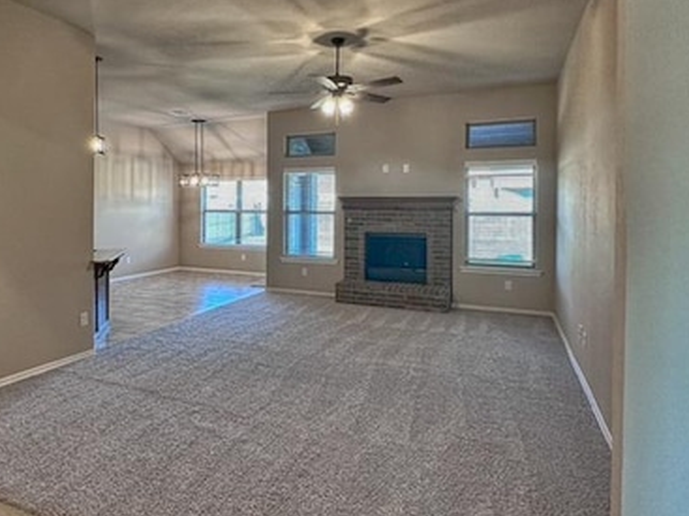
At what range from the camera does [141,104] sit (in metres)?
7.39

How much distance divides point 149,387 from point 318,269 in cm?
479

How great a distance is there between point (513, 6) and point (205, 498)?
410 cm

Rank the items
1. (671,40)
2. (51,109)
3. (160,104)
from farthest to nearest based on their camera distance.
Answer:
1. (160,104)
2. (51,109)
3. (671,40)

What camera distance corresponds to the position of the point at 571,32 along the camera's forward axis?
194 inches

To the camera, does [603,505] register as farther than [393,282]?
No

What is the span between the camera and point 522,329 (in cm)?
646

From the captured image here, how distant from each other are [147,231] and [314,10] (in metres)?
7.34

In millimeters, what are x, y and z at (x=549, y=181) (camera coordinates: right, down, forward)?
(2568, -1048, 7186)

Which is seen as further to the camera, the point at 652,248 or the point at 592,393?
the point at 592,393

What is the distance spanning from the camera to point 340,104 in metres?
4.92

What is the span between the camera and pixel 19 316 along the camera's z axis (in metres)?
3.65

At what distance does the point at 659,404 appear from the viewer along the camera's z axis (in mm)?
1518

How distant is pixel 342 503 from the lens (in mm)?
2543

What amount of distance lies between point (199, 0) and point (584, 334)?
13.1 ft

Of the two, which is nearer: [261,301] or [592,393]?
[592,393]

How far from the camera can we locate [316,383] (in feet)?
13.6

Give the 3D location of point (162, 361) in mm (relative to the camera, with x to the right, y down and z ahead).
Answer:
(-1675, 931, 4432)

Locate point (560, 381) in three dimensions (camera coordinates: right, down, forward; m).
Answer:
(1.65, 0.97, 4.57)

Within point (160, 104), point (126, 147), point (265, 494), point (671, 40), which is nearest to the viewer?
point (671, 40)

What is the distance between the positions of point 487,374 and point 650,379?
3.27 metres

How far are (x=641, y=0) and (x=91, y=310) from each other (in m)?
4.52

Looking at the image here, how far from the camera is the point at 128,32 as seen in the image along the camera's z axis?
4.20 meters
